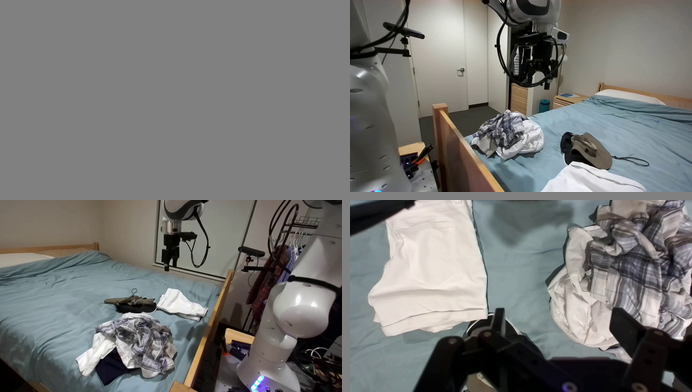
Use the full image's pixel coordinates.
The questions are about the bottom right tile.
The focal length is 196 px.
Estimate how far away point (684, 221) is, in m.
0.41
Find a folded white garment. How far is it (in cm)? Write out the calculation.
Position in the image: (435, 266)
Edges: (383, 270), (482, 261)
Span in pixels = sqrt((482 - 383)^2 + (270 - 261)^2) = 99 px
True span ≈ 22.5 cm
Distance from the camera = focal length * true span / span in pixels = 196 * 22.5 / 99 = 44.5 cm
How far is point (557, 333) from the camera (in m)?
0.55
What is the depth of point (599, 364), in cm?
9.3
